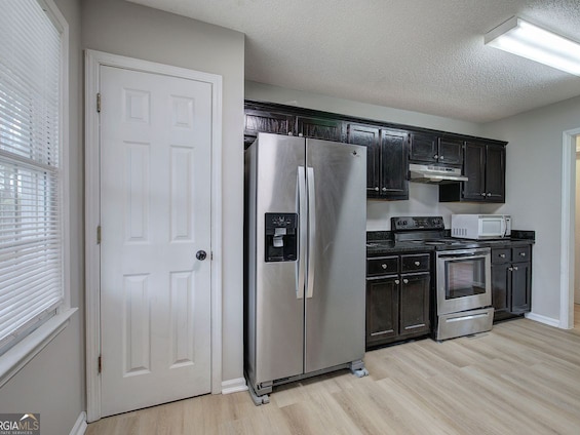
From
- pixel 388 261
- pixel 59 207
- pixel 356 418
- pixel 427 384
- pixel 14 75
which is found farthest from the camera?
pixel 388 261

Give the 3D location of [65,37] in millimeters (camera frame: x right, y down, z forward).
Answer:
(-1175, -945, 1547)

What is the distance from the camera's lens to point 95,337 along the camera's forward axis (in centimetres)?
179

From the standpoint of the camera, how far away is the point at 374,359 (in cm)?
251

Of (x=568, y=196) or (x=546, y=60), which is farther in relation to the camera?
(x=568, y=196)

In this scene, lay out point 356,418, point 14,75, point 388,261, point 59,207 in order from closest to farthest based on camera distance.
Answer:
point 14,75, point 59,207, point 356,418, point 388,261

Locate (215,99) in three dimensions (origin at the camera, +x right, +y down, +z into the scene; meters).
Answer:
(-0.52, -0.84, 2.03)

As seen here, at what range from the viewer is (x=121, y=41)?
1.84 meters

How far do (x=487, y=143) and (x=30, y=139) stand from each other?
450 centimetres

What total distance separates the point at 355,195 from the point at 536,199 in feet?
9.26

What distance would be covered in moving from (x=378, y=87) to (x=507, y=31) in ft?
4.07

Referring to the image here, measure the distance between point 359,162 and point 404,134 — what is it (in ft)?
4.16

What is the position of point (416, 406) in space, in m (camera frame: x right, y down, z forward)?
(0.85, 1.28, 1.86)

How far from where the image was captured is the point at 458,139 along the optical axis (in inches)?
136

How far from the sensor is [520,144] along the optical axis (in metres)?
3.60

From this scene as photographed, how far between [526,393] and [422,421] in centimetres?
92

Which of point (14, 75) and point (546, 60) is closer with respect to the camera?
point (14, 75)

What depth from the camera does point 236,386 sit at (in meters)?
2.09

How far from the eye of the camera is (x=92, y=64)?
176cm

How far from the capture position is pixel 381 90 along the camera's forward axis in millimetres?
3041

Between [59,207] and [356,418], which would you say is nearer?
[59,207]

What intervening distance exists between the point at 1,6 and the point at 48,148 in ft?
1.90

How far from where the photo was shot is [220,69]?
206 centimetres
